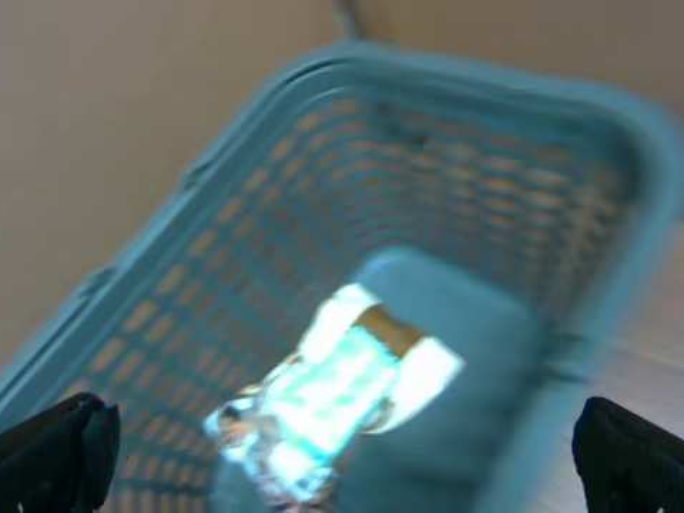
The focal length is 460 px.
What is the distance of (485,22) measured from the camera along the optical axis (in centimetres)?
48.2

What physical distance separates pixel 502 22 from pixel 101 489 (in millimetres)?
515

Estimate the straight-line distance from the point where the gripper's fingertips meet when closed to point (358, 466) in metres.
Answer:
0.387

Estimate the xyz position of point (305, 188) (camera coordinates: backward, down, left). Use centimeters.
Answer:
(-43.7, -6.4, 3.4)

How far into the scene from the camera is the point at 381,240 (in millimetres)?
539

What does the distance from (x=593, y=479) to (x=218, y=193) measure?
326 millimetres

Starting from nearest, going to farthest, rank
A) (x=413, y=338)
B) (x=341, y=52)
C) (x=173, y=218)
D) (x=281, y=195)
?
1. (x=173, y=218)
2. (x=341, y=52)
3. (x=281, y=195)
4. (x=413, y=338)

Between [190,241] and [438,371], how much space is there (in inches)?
10.64

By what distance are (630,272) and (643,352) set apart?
30.1 centimetres

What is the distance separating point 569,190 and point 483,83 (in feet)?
0.309

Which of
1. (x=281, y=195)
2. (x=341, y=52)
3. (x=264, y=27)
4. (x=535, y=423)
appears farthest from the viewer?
(x=264, y=27)

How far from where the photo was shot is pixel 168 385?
39.6 centimetres

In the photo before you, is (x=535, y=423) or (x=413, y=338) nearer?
(x=535, y=423)

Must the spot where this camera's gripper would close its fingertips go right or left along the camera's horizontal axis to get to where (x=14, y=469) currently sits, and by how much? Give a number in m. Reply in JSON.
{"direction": "left", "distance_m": 0.046}

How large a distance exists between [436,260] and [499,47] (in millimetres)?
236

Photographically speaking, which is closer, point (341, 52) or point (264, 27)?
point (341, 52)

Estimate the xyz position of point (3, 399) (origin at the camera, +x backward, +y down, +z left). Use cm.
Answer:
(-30.1, 9.5, 22.5)

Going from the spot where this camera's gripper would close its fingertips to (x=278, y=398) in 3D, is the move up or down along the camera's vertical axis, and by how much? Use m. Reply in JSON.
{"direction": "down", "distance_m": 0.105}

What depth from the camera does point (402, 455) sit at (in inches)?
17.28

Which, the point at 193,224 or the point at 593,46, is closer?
the point at 193,224

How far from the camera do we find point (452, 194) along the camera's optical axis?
0.415 metres

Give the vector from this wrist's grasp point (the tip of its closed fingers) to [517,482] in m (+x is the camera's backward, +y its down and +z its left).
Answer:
(-0.094, 0.058, -0.075)

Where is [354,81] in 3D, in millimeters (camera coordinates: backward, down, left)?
(-383, -145, -10)

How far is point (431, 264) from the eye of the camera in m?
0.528

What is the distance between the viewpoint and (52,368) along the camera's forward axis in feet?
1.031

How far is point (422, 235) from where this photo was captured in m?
0.506

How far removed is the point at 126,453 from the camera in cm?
37.9
